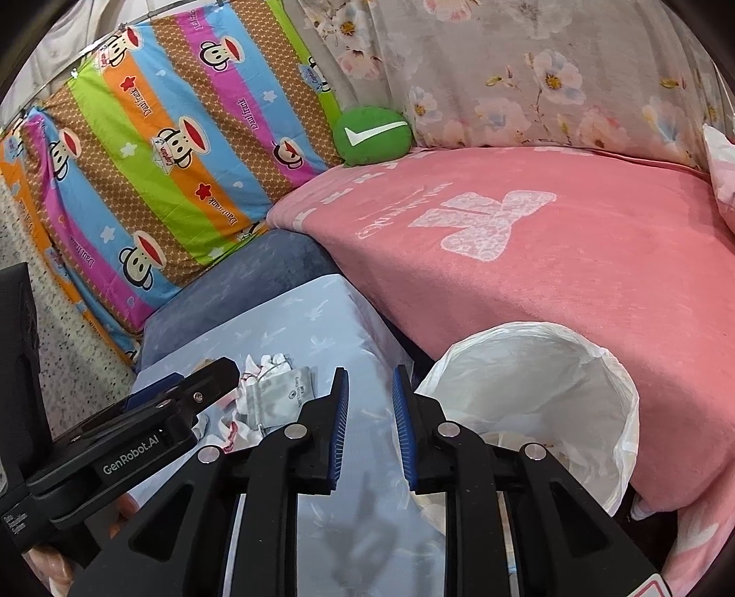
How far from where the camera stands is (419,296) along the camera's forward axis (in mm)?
486

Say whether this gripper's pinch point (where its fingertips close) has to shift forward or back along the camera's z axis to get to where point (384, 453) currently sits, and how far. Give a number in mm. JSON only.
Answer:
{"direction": "forward", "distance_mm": 131}

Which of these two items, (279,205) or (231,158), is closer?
(231,158)

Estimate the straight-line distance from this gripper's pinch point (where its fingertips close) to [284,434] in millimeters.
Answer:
58

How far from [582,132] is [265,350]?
983mm

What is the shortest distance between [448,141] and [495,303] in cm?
93.0

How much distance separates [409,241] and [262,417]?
360mm

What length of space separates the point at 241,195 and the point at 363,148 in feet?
1.802

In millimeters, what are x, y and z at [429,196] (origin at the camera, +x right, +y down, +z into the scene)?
(139, -261, 618)

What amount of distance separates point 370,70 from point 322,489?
1.328 m

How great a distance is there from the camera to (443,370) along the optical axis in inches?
11.60

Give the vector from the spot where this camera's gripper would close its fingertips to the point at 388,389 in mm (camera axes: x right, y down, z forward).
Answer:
(22, 61, 205)

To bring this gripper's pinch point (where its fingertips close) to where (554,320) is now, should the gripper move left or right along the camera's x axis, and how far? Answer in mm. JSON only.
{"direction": "right", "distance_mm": 208}

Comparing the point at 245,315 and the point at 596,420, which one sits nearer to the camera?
the point at 596,420

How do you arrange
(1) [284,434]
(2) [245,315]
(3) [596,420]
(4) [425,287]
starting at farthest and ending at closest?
(2) [245,315]
(4) [425,287]
(3) [596,420]
(1) [284,434]

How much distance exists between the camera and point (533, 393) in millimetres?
339

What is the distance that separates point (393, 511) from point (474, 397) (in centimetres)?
20.3

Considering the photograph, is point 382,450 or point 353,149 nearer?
point 382,450

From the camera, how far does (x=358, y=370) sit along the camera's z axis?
14.26 inches

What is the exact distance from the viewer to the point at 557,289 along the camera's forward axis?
0.938ft

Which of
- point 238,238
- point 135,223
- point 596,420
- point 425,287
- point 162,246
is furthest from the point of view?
point 238,238

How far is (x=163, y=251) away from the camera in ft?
2.787

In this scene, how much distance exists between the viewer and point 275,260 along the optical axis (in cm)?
83.0

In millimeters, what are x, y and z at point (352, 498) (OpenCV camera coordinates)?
(-17, 184, 231)

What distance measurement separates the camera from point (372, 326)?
50.4cm

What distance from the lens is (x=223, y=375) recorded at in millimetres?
133

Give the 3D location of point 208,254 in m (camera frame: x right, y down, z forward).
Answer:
(-0.638, -0.215, 0.986)
